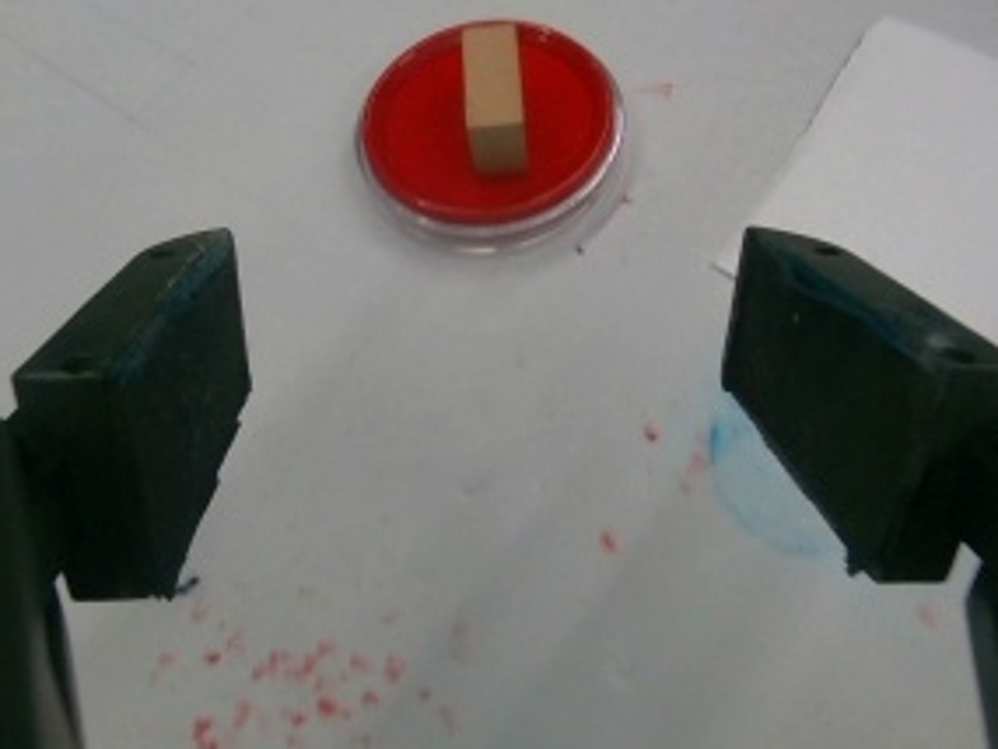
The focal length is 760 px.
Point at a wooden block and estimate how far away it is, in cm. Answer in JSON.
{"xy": [491, 43], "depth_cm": 20.7}
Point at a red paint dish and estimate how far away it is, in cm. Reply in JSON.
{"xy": [491, 215], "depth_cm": 21.1}
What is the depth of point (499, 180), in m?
0.217
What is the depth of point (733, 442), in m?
0.190
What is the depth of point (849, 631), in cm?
16.8
